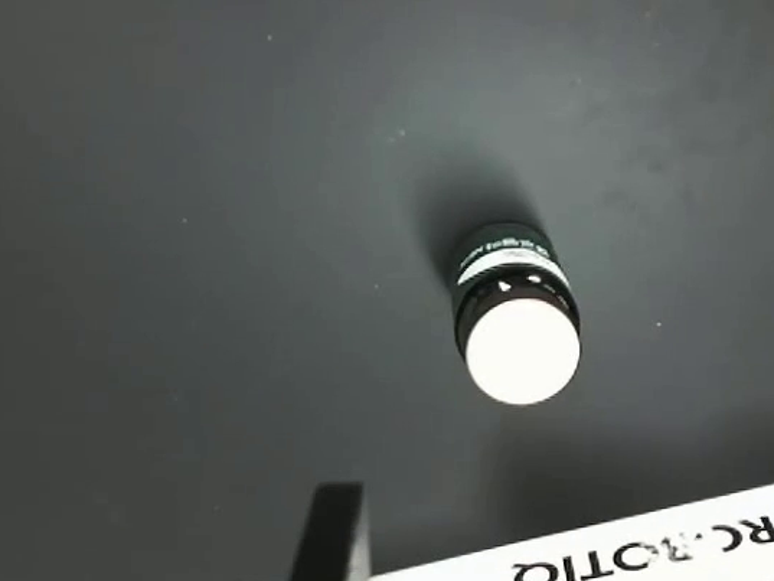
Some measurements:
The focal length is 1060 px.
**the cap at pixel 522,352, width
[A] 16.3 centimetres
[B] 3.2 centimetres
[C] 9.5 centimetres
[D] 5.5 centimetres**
[D] 5.5 centimetres

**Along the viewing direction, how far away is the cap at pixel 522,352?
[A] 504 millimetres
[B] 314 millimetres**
[A] 504 millimetres

